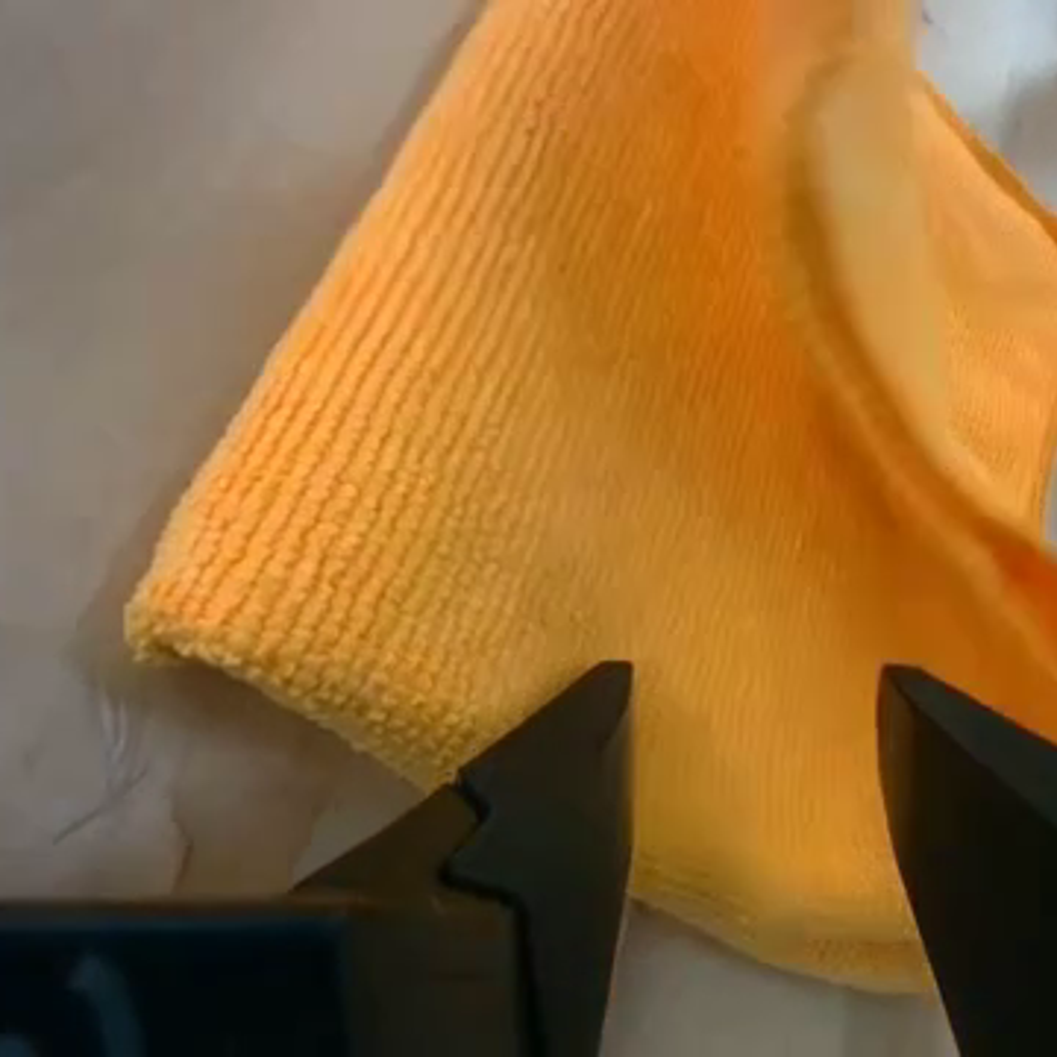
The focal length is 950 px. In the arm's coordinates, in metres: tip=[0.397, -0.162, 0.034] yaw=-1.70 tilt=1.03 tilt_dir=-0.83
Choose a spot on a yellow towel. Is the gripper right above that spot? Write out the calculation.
Yellow towel: pixel (647, 427)
Spot straight below the gripper: (683, 715)
Gap right in the picture ≈ -0.008 m
Gap up in the picture ≈ 0.036 m
Picture right, in the arm's axes = (cos(yaw), sin(yaw)) = (cos(-1.70), sin(-1.70)) = (-0.129, -0.992)
Picture up, in the arm's axes = (-sin(yaw), cos(yaw)) = (0.992, -0.129)
Move = gap right × picture right + gap up × picture up = -0.008 × (-0.129, -0.992) + 0.036 × (0.992, -0.129) = (0.037, 0.003) m
Target = tip + move = (0.397, -0.162) + (0.037, 0.003) = (0.434, -0.159) m
Length of the move = √(0.037² + 0.003²) = 0.037 m
Lined up (within 0.02 m)? 0.037 ≥ 0.02, so no
